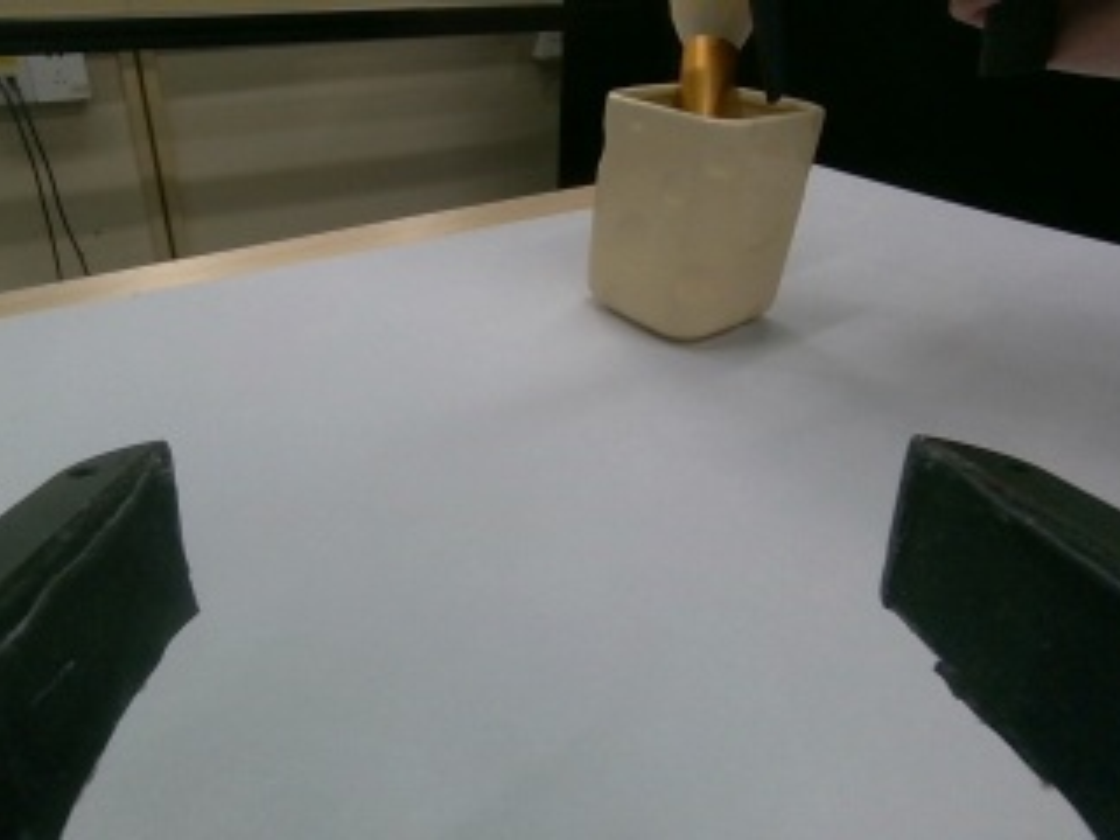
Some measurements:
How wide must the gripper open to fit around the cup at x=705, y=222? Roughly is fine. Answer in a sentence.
It's about 96 millimetres across.
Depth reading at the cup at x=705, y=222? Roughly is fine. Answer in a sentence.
It's about 342 millimetres away.
